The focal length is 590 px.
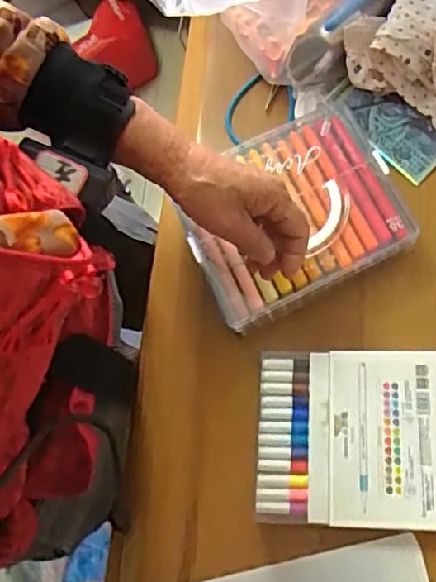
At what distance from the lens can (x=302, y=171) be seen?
1.859 feet

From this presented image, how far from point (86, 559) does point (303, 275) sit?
770mm

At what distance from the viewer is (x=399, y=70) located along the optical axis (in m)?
0.576

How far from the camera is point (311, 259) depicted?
21.33 inches

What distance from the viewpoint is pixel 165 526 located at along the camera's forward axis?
0.579m

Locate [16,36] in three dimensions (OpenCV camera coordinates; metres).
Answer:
(-0.133, -0.171, 0.391)

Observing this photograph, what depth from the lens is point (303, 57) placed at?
0.591m

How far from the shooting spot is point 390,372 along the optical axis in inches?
21.03

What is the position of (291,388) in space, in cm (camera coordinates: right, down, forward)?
(7.0, 8.3, 56.1)

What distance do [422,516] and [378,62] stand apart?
1.391ft

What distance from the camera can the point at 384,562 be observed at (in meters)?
0.537

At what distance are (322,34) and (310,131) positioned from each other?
0.334ft

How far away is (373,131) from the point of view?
0.610 m

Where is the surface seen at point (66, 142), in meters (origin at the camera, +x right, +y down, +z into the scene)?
(-0.106, -0.109, 0.430)

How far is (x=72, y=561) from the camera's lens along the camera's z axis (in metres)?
1.122

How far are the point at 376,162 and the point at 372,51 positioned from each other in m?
0.121
